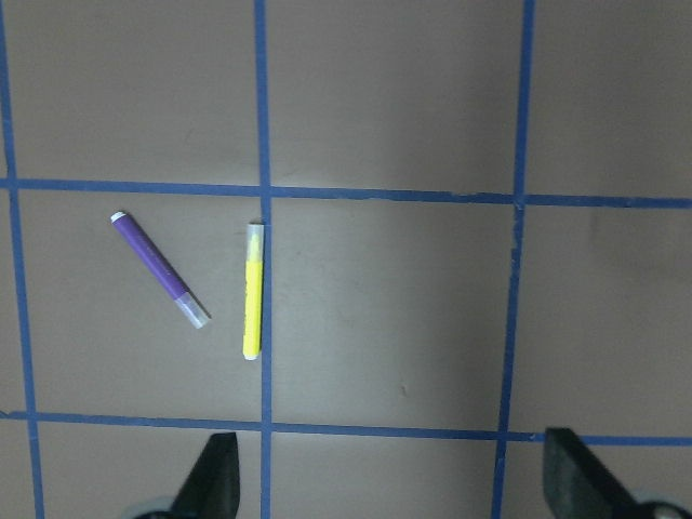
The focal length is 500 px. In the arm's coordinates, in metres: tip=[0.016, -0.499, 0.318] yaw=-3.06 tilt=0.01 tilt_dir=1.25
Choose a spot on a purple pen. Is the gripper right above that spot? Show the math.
Purple pen: pixel (123, 222)
Spot straight below the gripper: (365, 279)
Error right in the image ≈ -0.226 m
Error up in the image ≈ 0.061 m
Image right, in the arm's axes = (cos(yaw), sin(yaw)) = (cos(-3.06), sin(-3.06)) = (-0.997, -0.082)
Image up, in the arm's axes = (-sin(yaw), cos(yaw)) = (0.082, -0.997)
Move = error right × image right + error up × image up = -0.226 × (-0.997, -0.082) + 0.061 × (0.082, -0.997) = (0.230, -0.042) m
Goal = tip + move = (0.016, -0.499) + (0.230, -0.042) = (0.246, -0.541) m
Distance to move = √(0.230² + (-0.042)²) = 0.234 m
Lined up (within 0.02 m)? 0.234 ≥ 0.02, so no
